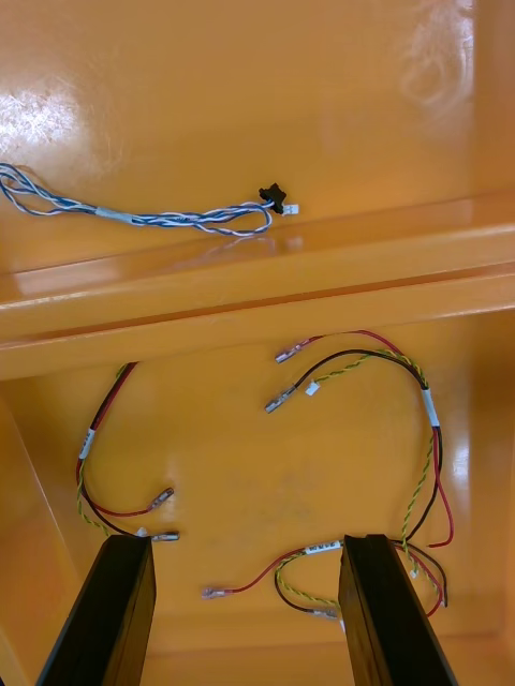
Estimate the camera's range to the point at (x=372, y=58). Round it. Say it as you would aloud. Nineteen centimetres.
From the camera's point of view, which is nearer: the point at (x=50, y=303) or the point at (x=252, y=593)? The point at (x=50, y=303).
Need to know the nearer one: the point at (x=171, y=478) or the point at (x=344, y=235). The point at (x=344, y=235).
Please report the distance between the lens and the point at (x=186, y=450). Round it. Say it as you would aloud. Twenty-six centimetres.
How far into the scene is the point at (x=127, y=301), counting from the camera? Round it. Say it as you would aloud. Seventeen centimetres.
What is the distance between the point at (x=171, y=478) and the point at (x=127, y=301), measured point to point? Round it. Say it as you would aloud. Fifteen centimetres.
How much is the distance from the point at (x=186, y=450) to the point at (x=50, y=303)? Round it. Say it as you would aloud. Thirteen centimetres.
